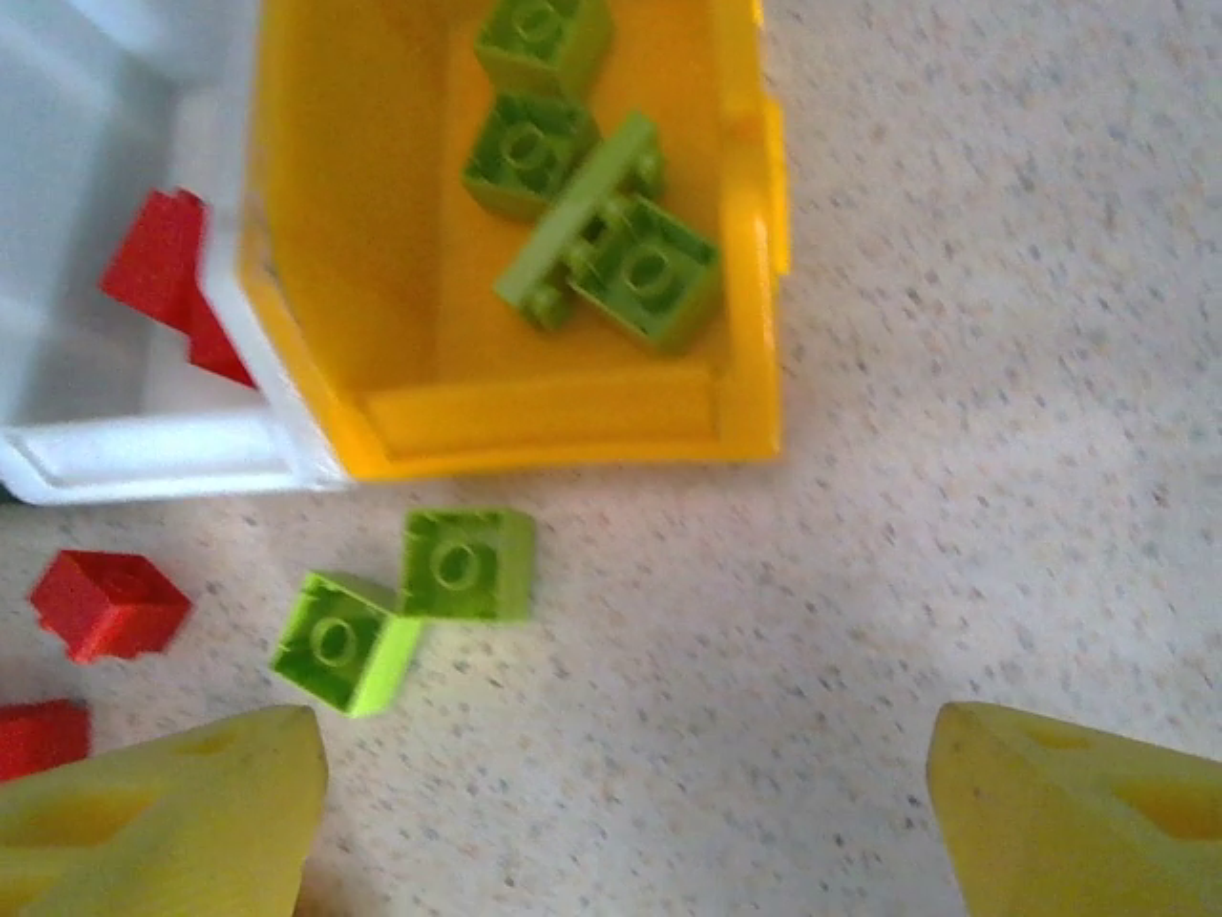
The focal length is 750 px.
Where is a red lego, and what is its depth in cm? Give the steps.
Location: (107, 602)
Opposite edges: (56, 559), (151, 650)
Apparent span = √((151 - 56)² + (650 - 559)²) = 132 px
Actual span ≈ 4.1 cm
Distance = focal length × actual span / apparent span = 750 × 4.1 / 132 = 23.3 cm
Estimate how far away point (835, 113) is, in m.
0.225
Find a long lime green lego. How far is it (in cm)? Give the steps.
Location: (625, 163)
Opposite edges: (522, 312), (656, 131)
Apparent span = √((656 - 522)² + (312 - 131)²) = 225 px
Actual span ≈ 6.2 cm
Distance = focal length × actual span / apparent span = 750 × 6.2 / 225 = 20.7 cm
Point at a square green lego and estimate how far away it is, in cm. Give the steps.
Location: (468, 564)
Opposite edges: (403, 565), (533, 565)
Apparent span = 533 - 403 = 130 px
Actual span ≈ 3.7 cm
Distance = focal length × actual span / apparent span = 750 × 3.7 / 130 = 21.3 cm
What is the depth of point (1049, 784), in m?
0.069
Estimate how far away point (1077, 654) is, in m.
0.182
